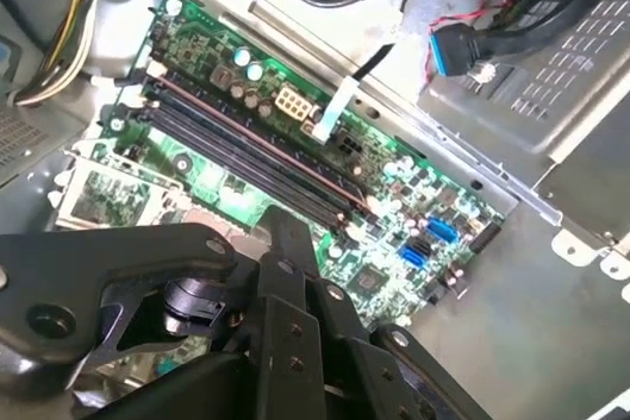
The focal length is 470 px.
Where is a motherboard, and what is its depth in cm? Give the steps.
Position in the image: (214, 145)
Opposite edges: (114, 105), (465, 290)
Size in the image = √((465 − 114)² + (290 − 105)²) = 397 px
Actual size ≈ 24.4 cm
Depth = focal length × actual size / size in the image = 470 × 24.4 / 397 = 28.9 cm
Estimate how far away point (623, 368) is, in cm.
18.8
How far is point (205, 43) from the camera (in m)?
0.25
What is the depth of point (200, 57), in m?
0.26
